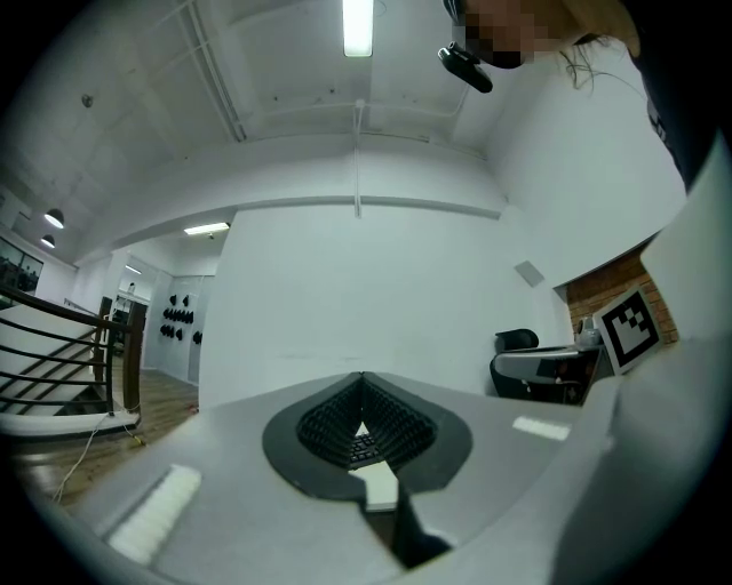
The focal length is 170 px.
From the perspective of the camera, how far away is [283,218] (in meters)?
1.158

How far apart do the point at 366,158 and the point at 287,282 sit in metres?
1.304

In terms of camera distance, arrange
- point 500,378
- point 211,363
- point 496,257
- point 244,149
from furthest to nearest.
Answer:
point 244,149
point 496,257
point 211,363
point 500,378

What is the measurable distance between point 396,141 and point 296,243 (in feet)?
5.086

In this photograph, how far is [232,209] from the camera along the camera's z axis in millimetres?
1168

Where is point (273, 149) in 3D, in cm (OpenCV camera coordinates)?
(-94.4, -149.0, 139.2)

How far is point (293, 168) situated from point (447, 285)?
1587 millimetres

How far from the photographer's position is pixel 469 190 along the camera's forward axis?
1.294m

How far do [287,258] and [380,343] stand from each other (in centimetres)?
78.0

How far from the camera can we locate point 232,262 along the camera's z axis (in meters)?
1.034

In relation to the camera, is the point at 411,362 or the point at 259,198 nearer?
the point at 411,362

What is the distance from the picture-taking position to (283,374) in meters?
0.842

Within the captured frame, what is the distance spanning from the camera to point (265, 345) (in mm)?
886

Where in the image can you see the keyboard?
(364, 451)

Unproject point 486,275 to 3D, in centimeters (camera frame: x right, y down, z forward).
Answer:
(88.3, -10.2, 108.4)

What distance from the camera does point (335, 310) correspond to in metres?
0.968

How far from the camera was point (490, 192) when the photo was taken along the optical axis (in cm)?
131.9

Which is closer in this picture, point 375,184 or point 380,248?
point 380,248
